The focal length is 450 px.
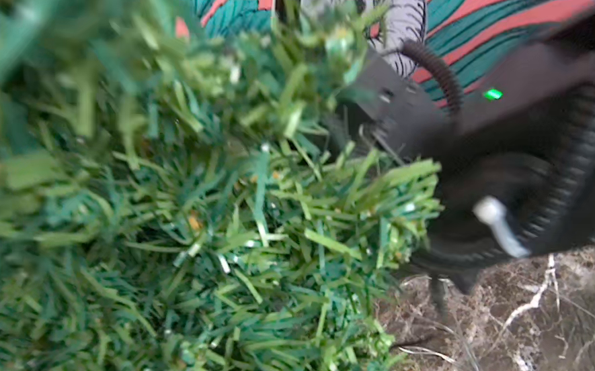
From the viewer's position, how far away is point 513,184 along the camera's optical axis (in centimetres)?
15.6

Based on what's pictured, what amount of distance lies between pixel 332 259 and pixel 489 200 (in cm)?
6.4

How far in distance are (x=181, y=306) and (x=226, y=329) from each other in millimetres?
14

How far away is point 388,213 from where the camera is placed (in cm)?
12.5

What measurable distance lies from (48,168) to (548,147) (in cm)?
14.3

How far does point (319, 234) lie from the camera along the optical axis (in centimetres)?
12.5

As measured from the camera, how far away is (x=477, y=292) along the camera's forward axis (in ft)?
1.35

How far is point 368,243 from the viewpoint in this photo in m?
0.13

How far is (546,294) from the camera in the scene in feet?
1.37

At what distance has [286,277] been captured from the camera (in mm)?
126

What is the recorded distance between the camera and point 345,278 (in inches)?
5.00

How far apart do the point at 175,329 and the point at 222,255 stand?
0.077 ft

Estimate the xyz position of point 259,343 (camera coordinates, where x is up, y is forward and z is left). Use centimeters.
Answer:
(-4.2, 12.1, 1.1)

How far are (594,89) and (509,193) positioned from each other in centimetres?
3.7

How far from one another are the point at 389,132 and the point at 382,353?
0.320 ft

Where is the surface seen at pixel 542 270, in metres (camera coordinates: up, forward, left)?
(-0.079, 0.439, -0.236)

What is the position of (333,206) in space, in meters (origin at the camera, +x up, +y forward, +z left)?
(-0.006, 0.128, -0.010)

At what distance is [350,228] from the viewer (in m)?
0.13
